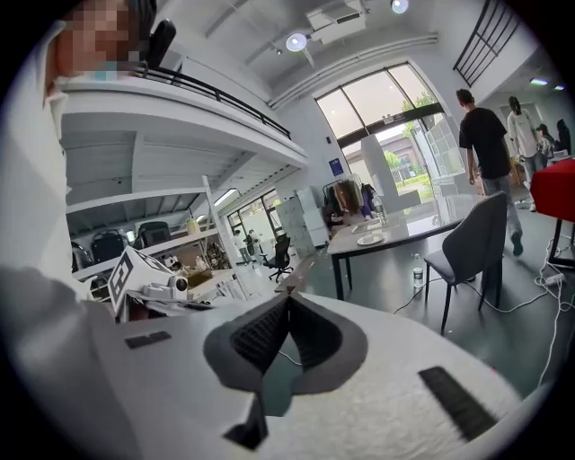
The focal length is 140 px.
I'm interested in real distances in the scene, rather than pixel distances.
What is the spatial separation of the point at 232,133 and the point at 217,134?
199 mm

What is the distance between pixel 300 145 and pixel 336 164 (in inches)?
51.56

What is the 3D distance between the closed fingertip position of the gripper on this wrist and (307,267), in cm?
305.3

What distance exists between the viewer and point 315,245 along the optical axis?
3819 millimetres

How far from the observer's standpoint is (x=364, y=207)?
3.150m

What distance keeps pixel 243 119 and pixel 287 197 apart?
114.26 inches

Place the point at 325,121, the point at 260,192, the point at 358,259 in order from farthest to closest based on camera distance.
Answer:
1. the point at 260,192
2. the point at 325,121
3. the point at 358,259

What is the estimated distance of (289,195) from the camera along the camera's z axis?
4390 mm

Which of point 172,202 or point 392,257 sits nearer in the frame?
point 172,202

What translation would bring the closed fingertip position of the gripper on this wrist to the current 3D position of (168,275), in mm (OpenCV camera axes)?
(-159, 16, 36)

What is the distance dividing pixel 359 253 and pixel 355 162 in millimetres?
3882

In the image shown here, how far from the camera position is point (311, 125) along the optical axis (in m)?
3.604

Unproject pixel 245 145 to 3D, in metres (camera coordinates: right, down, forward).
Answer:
(-0.696, -1.257, 1.902)

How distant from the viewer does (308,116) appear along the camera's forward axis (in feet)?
11.692

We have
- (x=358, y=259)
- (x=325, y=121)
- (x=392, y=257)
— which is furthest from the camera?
(x=325, y=121)

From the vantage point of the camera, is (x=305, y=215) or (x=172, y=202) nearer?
(x=172, y=202)

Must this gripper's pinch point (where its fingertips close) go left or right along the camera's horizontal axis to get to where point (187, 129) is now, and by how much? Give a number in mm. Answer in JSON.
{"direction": "left", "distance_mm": 1116}

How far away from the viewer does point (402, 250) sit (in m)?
1.773

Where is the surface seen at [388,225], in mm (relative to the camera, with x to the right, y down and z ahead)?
(684, 2, 820)

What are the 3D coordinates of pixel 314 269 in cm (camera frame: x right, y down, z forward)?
(51.4, 93.0, 268.3)

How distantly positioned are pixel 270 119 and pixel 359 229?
361.3cm

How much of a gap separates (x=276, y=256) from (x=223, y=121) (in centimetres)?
263.4

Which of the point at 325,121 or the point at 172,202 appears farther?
the point at 325,121

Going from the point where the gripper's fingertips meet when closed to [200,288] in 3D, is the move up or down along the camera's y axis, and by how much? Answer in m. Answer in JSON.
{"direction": "down", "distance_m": 0.482}

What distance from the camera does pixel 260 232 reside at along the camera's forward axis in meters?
5.513

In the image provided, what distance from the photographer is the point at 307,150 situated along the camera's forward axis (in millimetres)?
3835

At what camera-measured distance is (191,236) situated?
102.1 centimetres
